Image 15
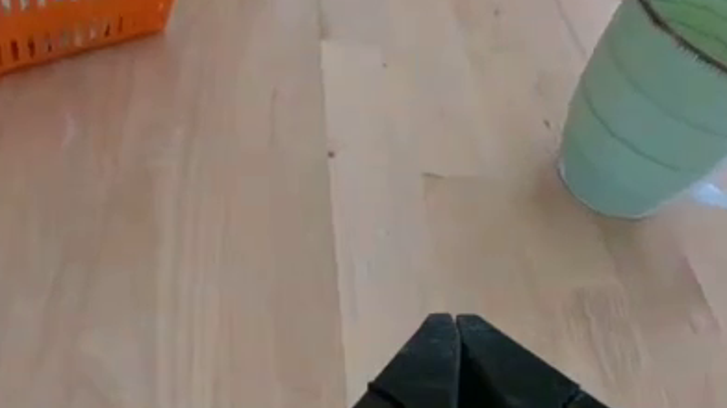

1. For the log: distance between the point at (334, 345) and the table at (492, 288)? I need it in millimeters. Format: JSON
{"answer_mm": 79}
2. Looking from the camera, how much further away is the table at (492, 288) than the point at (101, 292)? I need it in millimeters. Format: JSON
{"answer_mm": 42}
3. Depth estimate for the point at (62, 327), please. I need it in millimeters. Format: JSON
{"answer_mm": 212}
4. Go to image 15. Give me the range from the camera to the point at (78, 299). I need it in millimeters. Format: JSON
{"answer_mm": 220}
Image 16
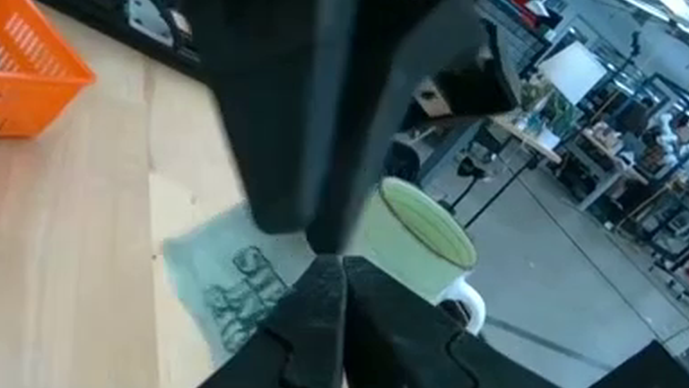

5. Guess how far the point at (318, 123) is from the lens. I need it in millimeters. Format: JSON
{"answer_mm": 116}
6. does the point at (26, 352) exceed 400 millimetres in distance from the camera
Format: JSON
{"answer": false}
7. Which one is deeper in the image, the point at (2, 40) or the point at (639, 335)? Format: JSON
{"answer": "point at (639, 335)"}
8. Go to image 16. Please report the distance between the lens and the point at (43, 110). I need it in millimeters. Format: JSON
{"answer_mm": 344}
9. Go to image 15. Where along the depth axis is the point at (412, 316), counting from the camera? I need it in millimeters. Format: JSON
{"answer_mm": 247}
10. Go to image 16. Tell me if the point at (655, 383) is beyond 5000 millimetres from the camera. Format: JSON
{"answer": false}
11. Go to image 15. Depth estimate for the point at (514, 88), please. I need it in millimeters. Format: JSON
{"answer_mm": 367}
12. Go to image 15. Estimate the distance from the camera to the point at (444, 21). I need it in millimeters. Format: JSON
{"answer_mm": 397}
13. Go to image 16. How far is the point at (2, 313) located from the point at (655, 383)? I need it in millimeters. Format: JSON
{"answer_mm": 2618}
